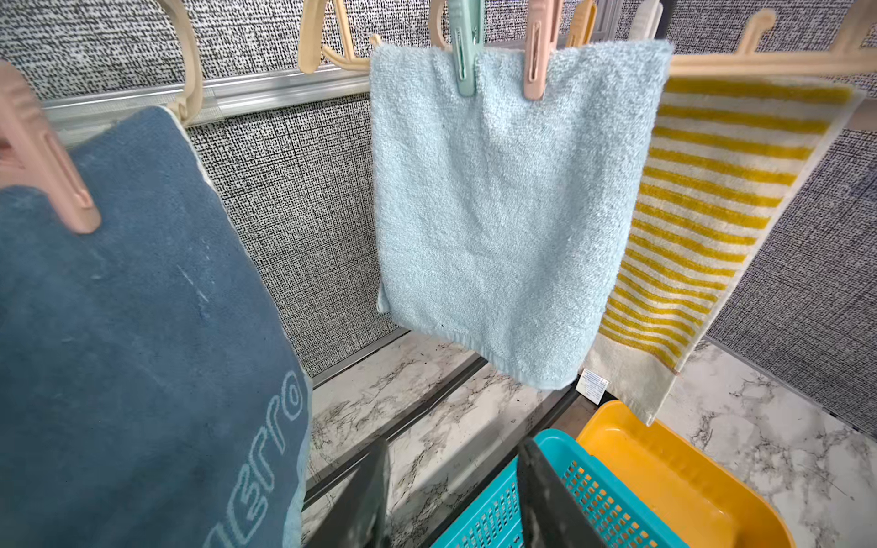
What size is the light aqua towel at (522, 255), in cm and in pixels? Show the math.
Physical size ~ 26.6 cm
Edge pixels: (520, 52), (524, 382)
Apparent size = sqrt((524 - 520)**2 + (382 - 52)**2) = 330 px
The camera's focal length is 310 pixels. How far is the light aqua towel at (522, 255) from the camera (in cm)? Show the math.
Distance = focal length * physical size / apparent size = 310 * 26.6 / 330 = 25.0 cm
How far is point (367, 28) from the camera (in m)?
0.41
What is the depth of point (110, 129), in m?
0.16
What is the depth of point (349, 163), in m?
0.47
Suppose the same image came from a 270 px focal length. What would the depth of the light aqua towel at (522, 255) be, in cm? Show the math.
Distance = focal length * physical size / apparent size = 270 * 26.6 / 330 = 21.8 cm
